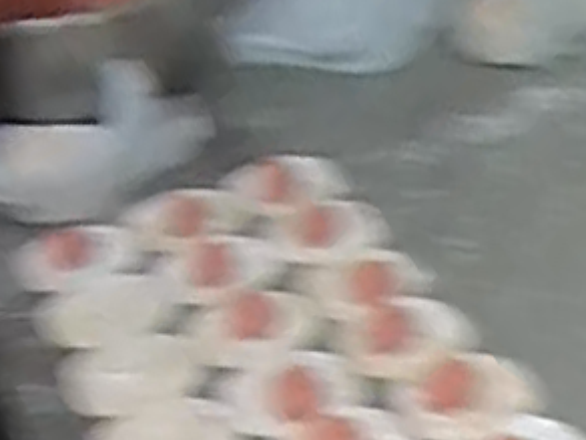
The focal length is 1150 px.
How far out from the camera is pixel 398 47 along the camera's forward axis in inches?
45.99

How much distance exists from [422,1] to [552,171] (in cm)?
29.2

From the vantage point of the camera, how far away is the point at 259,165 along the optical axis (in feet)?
3.319

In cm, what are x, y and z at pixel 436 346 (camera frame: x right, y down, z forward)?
(9.8, 8.6, 78.0)

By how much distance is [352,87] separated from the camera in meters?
1.123

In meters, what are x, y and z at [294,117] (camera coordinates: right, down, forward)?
(0.001, -0.094, 1.080)

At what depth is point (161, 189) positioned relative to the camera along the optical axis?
3.299 feet

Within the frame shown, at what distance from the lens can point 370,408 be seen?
2.444ft

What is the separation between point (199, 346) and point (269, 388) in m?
0.079

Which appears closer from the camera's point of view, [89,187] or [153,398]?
[153,398]

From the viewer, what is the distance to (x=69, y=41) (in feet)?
3.544

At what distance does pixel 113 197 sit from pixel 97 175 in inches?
2.53

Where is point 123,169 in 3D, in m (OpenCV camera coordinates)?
(-0.153, -0.044, 1.061)

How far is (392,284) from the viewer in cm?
84.4

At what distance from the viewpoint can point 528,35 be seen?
110.1cm

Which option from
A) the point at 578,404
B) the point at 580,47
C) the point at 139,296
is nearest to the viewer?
the point at 578,404

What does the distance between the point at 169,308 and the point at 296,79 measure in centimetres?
33.7

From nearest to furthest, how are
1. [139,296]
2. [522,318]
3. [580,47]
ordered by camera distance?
1. [522,318]
2. [139,296]
3. [580,47]

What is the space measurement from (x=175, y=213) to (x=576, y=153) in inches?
13.04

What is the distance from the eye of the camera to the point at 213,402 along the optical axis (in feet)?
2.551

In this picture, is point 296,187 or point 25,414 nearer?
point 25,414

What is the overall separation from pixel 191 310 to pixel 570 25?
0.492 metres

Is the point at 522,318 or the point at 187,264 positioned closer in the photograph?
the point at 522,318
